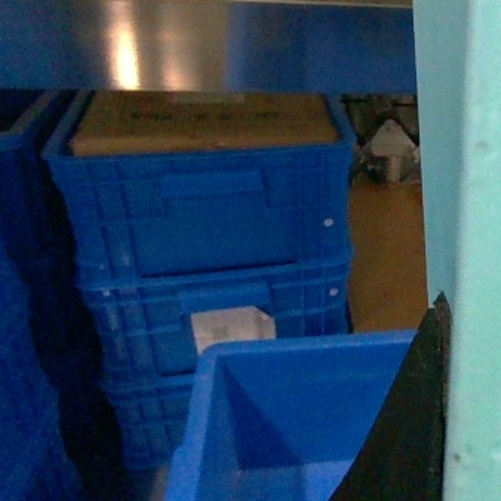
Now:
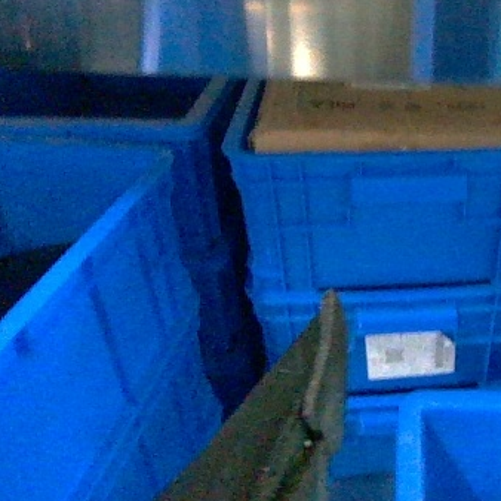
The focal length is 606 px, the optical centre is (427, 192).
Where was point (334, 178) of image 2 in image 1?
[147, 176]
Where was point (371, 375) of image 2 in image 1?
[200, 353]
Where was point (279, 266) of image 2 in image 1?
[103, 256]
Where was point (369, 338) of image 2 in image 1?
[194, 318]
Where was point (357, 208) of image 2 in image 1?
[171, 201]
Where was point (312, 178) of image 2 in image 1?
[126, 177]
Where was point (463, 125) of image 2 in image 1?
[263, 130]
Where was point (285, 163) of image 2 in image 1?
[101, 165]
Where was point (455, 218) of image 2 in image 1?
[259, 207]
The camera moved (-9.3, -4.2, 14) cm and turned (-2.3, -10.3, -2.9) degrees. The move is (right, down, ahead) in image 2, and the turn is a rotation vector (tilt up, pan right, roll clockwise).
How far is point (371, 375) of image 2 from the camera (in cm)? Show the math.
Match in image 1: (200, 353)
Lens distortion: small
Corrected for the turn = (200, 353) rotated by (2.3, 10.3, 2.9) degrees = (312, 312)
Parallax in y = 312 - 375 = -63 px
Pixels from centre = 312 - 192 = 120 px
Depth = (focal length * move down - pixels from centre * move ahead) / parallax = (606 * (-4.2) - 120 * 14) / (-63) = (-2545.2 - 1680) / (-63) = -4225.2 / (-63) = 67.1 cm
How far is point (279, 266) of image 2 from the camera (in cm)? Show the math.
Match in image 1: (103, 256)
Lens distortion: small
Corrected for the turn = (103, 256) rotated by (2.3, 10.3, 2.9) degrees = (231, 215)
Parallax in y = 215 - 266 = -51 px
Pixels from centre = 215 - 192 = 23 px
Depth = (focal length * move down - pixels from centre * move ahead) / parallax = (606 * (-4.2) - 23 * 14) / (-51) = (-2545.2 - 322) / (-51) = -2867.2 / (-51) = 56.2 cm
